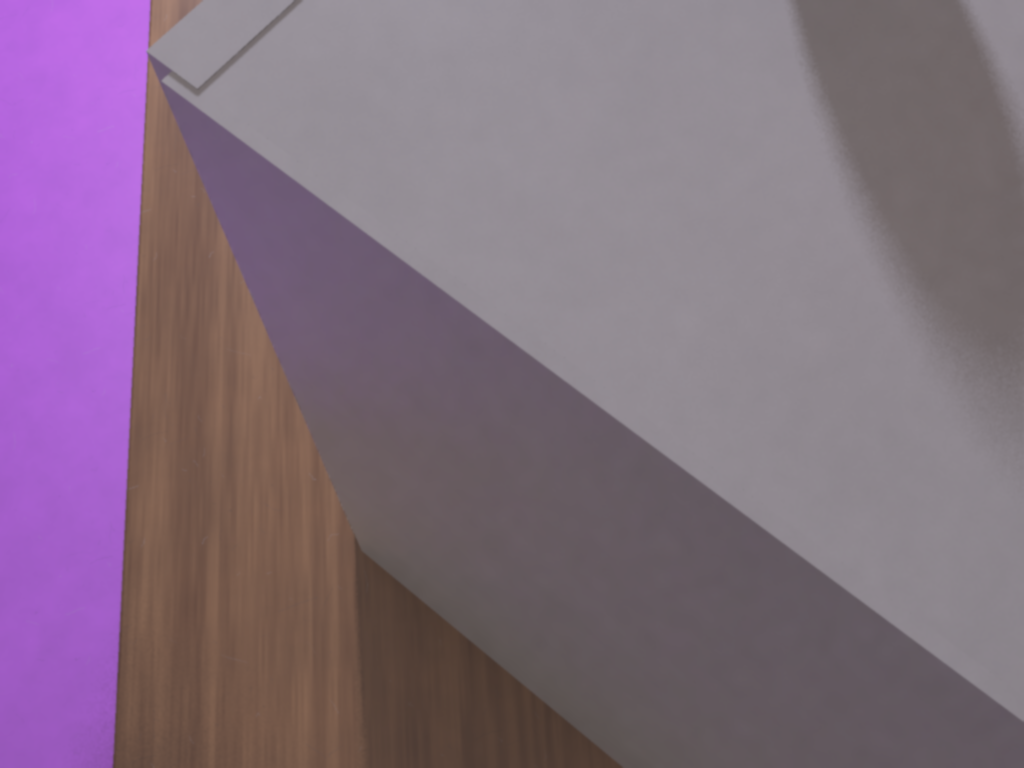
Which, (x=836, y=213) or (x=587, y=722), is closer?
(x=836, y=213)

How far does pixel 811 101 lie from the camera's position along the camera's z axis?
29.0 cm

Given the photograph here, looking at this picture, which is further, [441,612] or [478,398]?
[441,612]

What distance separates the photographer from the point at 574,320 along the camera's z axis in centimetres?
26.9

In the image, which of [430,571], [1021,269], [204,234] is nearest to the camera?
[1021,269]

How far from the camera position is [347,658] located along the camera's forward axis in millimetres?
639

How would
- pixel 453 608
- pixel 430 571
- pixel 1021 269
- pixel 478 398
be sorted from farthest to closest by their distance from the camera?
pixel 453 608 → pixel 430 571 → pixel 478 398 → pixel 1021 269

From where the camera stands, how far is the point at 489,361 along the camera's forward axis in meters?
0.29

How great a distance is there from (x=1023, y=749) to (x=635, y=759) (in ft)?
1.13

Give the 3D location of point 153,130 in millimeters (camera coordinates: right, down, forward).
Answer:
(-213, -151, 762)

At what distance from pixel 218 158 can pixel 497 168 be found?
73 millimetres

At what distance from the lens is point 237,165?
303 mm

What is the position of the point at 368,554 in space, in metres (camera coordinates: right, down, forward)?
(-0.073, 0.087, 0.654)

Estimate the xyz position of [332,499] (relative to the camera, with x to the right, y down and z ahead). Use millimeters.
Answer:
(-94, 61, 671)

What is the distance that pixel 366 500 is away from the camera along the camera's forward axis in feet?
1.76

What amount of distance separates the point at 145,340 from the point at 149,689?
0.19m

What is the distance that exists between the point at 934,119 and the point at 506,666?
15.85 inches

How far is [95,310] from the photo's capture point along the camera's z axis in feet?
5.37

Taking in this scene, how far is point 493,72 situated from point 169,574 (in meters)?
0.43

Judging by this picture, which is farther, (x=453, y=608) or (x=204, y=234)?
(x=204, y=234)

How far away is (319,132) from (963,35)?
0.493 ft

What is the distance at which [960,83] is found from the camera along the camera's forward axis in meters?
0.29

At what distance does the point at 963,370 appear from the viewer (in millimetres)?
264
